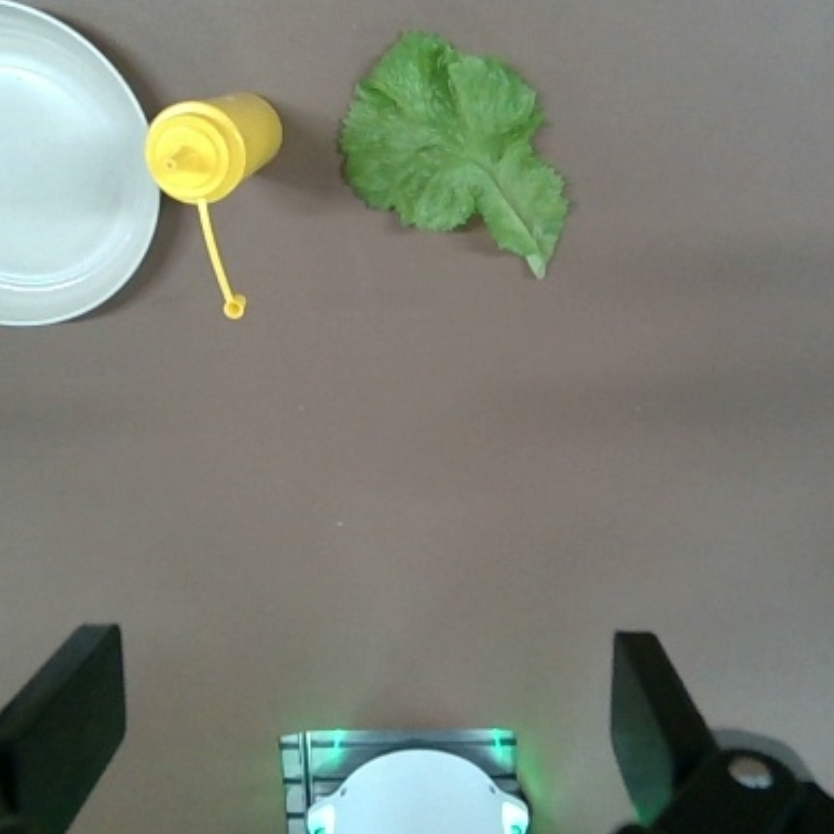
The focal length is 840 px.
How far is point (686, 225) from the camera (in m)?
0.546
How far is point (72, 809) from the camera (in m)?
0.129
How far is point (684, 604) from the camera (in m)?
0.645
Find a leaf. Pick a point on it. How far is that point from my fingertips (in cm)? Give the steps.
Where the fingertips would meet: pixel (374, 649), depth ~ 16.4 cm
Leaf: pixel (440, 121), depth ~ 51.2 cm
Forward = object depth - fingertip depth = 51.2 - 16.4 = 34.8 cm
Right of the fingertips ~ 1.7 cm
Down from the fingertips ~ -19.8 cm
Total distance = sqrt(forward**2 + right**2 + down**2) = sqrt(34.8**2 + 1.7**2 + (-19.8)**2) = 40.1 cm
